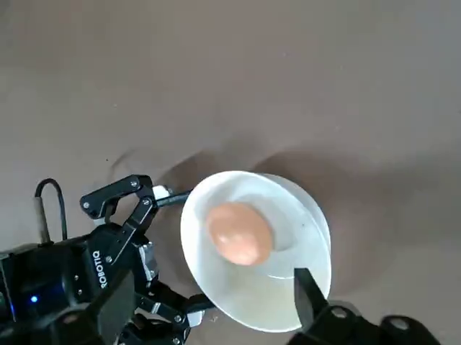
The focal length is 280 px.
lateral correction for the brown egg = Right
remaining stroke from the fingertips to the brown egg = 1.6 inches
